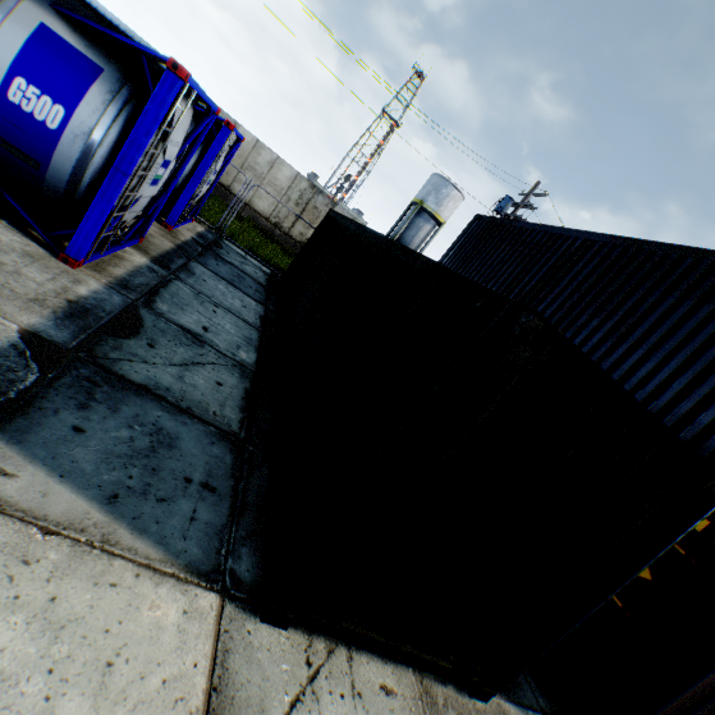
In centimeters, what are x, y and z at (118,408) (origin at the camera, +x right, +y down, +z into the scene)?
(-236, 49, 396)

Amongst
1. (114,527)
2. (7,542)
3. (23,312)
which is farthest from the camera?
(23,312)

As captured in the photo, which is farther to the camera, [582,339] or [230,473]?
[582,339]

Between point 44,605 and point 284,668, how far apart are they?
5.41 feet

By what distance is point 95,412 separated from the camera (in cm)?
372

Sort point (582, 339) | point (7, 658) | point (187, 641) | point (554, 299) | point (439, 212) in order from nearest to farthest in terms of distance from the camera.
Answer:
point (7, 658) → point (187, 641) → point (582, 339) → point (554, 299) → point (439, 212)

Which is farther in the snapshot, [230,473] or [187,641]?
[230,473]

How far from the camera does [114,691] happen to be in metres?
2.22

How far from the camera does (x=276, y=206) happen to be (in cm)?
2123

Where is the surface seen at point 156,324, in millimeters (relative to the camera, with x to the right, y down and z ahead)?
(-2926, -496, 5849)

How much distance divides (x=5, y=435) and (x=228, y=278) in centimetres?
777

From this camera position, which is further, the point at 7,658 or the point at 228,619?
the point at 228,619

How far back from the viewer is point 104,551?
109 inches

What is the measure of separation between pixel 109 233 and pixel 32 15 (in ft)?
8.33

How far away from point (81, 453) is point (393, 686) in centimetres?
323

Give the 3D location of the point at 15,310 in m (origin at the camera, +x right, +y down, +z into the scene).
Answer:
(-3.53, -0.50, 4.12)

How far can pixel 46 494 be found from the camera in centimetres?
282

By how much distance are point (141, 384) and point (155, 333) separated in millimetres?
1350

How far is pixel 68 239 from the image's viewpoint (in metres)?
6.17

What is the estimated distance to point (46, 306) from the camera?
4.50 meters

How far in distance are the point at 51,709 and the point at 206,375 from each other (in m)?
3.95

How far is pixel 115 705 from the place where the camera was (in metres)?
2.17

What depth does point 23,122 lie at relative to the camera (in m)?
4.88
